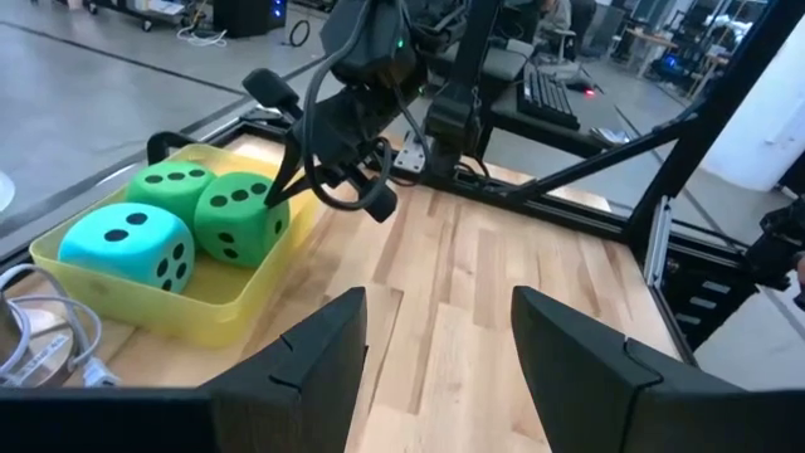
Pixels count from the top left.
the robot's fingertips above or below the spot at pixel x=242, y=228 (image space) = below
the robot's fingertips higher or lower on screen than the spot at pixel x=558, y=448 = higher
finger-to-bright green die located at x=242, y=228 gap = 36.7 centimeters
